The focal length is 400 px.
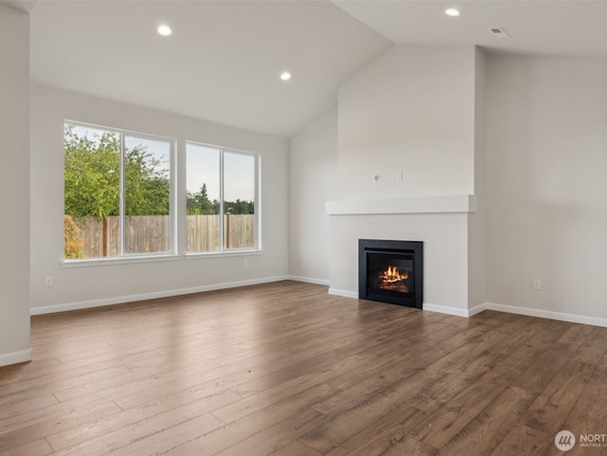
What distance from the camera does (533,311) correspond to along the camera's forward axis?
4.59 metres

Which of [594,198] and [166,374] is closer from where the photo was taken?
[166,374]

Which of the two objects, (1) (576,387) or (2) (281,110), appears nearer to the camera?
(1) (576,387)

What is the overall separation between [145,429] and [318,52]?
15.5 feet

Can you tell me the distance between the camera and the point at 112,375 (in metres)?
2.92

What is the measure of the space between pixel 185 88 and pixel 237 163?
73.5 inches

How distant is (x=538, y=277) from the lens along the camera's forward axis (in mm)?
4555

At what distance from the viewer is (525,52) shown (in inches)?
176

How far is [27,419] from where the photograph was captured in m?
2.27

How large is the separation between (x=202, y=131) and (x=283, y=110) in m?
1.36

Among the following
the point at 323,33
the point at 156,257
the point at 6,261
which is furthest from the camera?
the point at 156,257

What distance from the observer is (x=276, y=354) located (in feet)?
11.0

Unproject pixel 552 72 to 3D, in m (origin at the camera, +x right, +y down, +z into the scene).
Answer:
(2.80, -1.75, 4.44)

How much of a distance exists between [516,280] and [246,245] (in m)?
4.37

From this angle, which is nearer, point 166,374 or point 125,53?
point 166,374

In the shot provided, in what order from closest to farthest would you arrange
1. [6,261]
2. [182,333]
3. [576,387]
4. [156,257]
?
[576,387] → [6,261] → [182,333] → [156,257]

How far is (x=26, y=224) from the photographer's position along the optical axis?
321cm

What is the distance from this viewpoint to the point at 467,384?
2.67m

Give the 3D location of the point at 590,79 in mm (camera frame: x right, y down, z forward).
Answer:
(3054, -1578, 4188)

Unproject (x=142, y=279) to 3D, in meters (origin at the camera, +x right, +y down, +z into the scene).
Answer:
(-2.29, 0.73, 5.72)

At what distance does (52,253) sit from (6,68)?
251 cm

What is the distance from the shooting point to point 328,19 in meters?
4.69

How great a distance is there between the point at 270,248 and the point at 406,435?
219 inches
